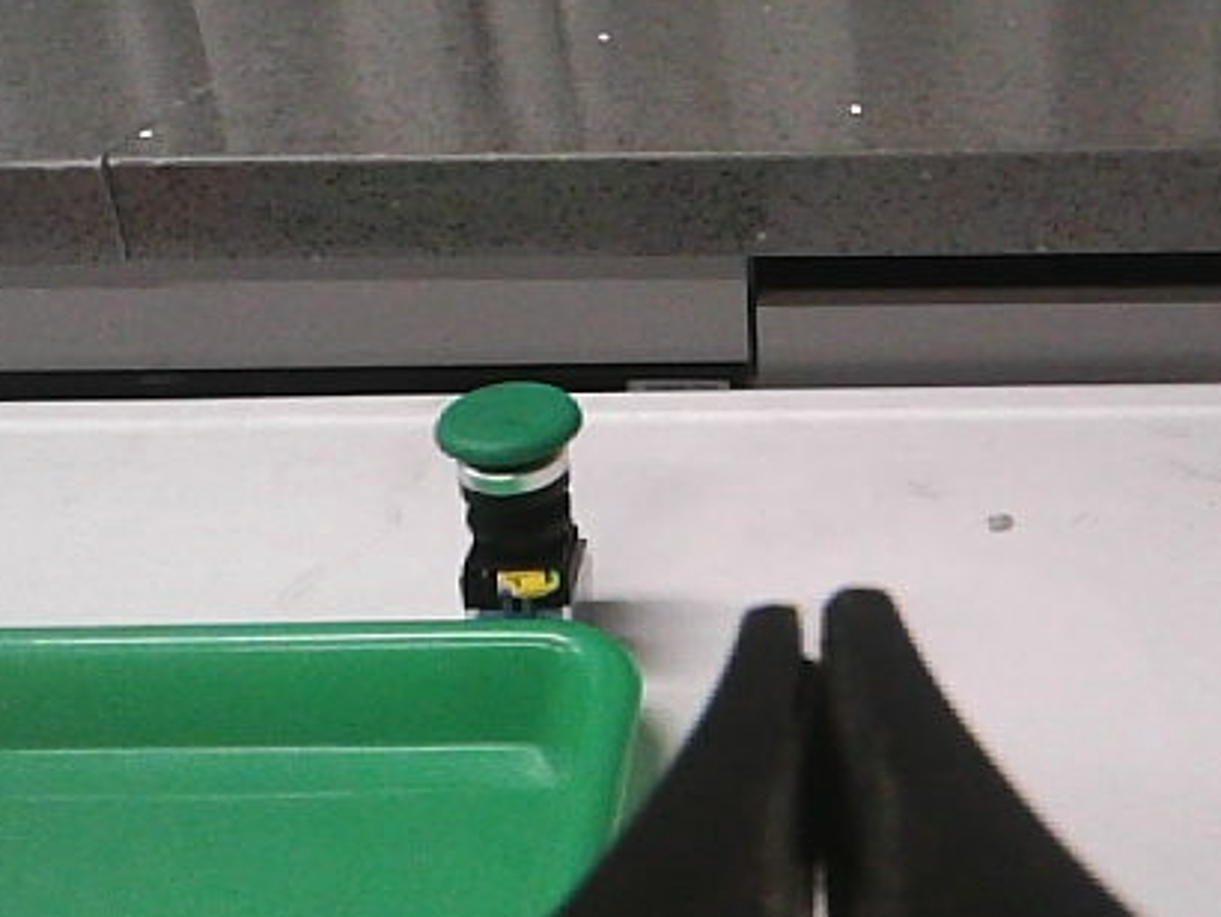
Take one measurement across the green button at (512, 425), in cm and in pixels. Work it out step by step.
Physical size ~ 3.7 cm
Edges: (436, 425), (579, 425)
Size in pixels = 579 - 436 = 143 px
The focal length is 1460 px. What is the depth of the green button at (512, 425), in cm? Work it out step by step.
Distance from the camera = focal length * physical size / size in pixels = 1460 * 3.7 / 143 = 37.8 cm
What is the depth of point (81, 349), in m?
0.562
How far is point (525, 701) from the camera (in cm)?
38.6
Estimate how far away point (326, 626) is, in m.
0.392
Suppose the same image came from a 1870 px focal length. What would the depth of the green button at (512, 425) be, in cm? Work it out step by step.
Distance from the camera = focal length * physical size / size in pixels = 1870 * 3.7 / 143 = 48.4 cm
